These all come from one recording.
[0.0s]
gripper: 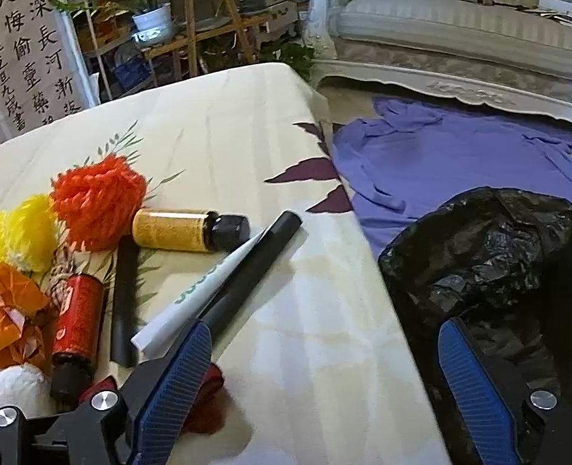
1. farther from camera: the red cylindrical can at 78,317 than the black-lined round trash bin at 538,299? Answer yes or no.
no
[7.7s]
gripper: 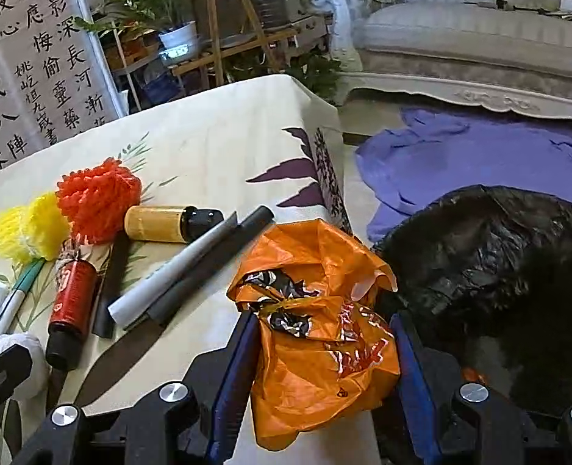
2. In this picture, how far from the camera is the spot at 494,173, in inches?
about 45.8 in
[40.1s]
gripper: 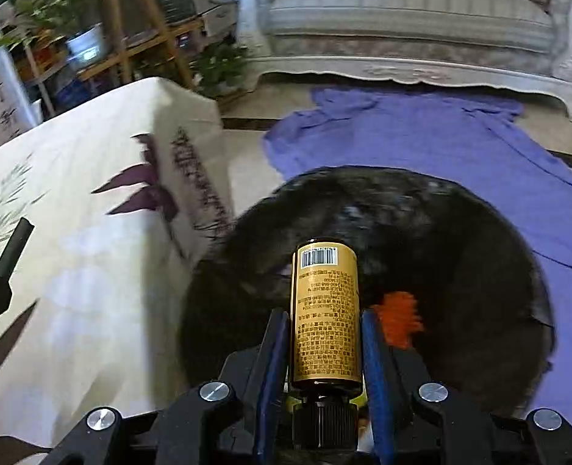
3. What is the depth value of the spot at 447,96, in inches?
about 57.2 in
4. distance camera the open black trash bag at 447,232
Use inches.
about 12.0 in
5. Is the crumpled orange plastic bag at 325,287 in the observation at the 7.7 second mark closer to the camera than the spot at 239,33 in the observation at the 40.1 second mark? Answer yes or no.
yes
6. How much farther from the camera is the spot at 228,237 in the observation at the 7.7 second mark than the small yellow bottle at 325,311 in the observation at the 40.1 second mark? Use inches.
4.1 in
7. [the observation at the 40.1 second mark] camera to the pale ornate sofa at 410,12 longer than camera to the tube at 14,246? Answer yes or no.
yes
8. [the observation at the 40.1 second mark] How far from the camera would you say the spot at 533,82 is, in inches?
about 48.8 in
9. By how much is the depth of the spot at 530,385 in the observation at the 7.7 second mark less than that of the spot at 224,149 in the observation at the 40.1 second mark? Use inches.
12.5 in
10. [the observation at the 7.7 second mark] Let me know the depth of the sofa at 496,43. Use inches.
about 46.8 in
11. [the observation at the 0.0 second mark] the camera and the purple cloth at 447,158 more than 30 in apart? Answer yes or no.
yes
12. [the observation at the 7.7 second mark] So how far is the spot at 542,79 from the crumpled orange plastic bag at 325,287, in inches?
about 63.5 in
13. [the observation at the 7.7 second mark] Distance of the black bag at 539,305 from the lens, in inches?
about 11.1 in
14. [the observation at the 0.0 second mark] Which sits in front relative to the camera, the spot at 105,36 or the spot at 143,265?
the spot at 143,265
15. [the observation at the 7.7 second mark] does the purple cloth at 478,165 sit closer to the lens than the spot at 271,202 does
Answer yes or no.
no
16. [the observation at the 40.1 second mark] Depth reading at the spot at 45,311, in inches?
about 7.9 in
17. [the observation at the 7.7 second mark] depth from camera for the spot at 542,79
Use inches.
about 46.6 in
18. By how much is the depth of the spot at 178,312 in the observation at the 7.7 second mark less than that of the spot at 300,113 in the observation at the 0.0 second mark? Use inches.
5.0 in
